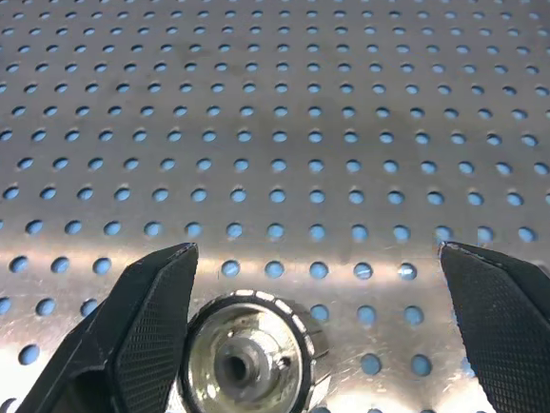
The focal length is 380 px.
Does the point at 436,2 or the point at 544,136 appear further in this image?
the point at 436,2

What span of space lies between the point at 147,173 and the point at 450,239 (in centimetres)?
15.6

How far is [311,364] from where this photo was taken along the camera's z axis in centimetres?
12.8

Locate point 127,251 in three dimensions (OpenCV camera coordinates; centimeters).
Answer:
(-7.0, 2.1, 17.6)

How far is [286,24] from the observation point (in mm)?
261

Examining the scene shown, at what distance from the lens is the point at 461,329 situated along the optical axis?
0.300 ft

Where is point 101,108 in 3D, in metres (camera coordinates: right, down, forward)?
(-0.103, -0.058, 0.223)

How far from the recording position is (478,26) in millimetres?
258

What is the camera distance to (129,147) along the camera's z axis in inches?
8.18

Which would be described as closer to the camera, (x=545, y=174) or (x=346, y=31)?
(x=545, y=174)

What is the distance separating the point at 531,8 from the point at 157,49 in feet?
0.867

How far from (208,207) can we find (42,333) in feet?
0.294

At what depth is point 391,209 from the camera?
0.185 m

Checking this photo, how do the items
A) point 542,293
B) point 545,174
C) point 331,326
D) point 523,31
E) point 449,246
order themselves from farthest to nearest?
point 523,31 → point 545,174 → point 331,326 → point 449,246 → point 542,293

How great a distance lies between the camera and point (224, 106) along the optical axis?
0.222 metres

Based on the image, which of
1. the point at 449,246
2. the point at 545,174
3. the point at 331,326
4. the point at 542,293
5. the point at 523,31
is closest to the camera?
the point at 542,293

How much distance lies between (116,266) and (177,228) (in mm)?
32

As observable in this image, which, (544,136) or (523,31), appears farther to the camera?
(523,31)

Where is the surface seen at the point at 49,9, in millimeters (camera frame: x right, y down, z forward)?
(-168, -147, 279)

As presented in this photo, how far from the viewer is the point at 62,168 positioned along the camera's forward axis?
0.658 feet

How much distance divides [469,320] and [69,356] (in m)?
0.085

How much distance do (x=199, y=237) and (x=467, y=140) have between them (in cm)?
15.4

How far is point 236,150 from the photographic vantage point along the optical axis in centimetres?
20.5
